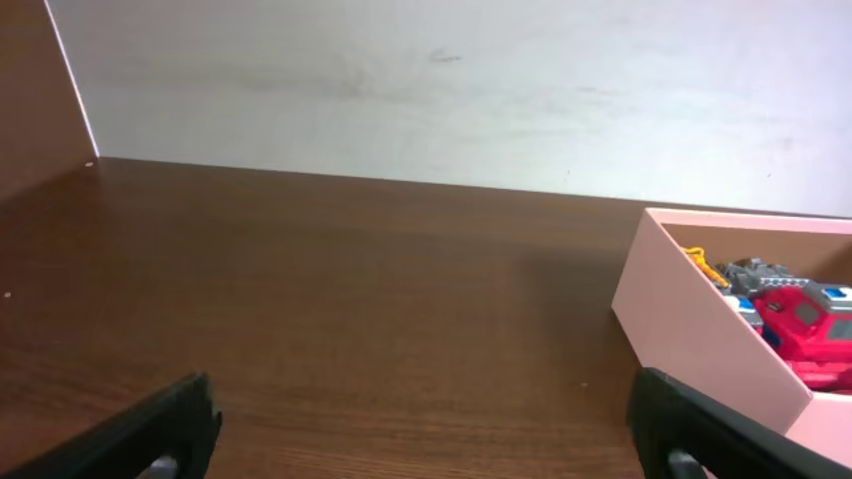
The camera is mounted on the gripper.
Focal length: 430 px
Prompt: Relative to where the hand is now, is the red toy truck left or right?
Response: right

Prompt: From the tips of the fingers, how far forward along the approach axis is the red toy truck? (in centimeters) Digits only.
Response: 17.3

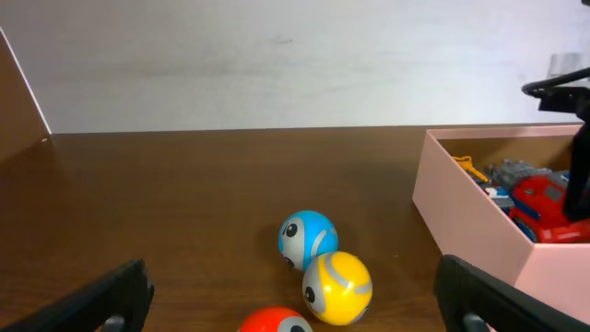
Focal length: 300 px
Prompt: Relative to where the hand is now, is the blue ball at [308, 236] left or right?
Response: right

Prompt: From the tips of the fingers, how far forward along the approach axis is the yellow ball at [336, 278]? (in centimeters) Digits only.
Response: 10.1

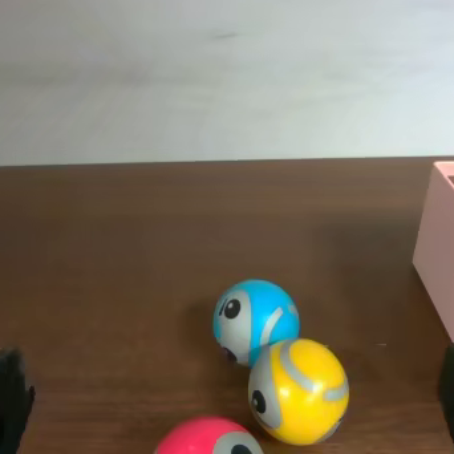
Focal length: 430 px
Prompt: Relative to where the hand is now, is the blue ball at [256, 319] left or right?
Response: right

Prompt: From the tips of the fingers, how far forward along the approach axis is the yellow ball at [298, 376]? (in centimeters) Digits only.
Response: 10.0

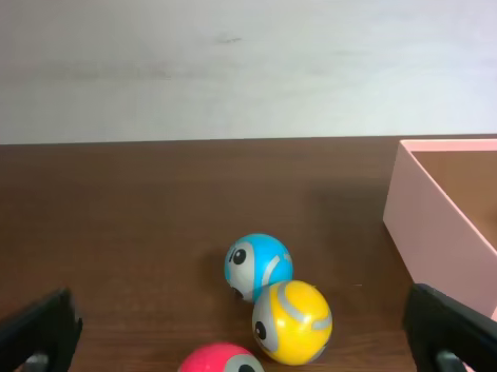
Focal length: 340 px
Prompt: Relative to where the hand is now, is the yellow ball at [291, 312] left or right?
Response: right

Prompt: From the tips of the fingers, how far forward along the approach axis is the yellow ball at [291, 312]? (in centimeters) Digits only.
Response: 9.9

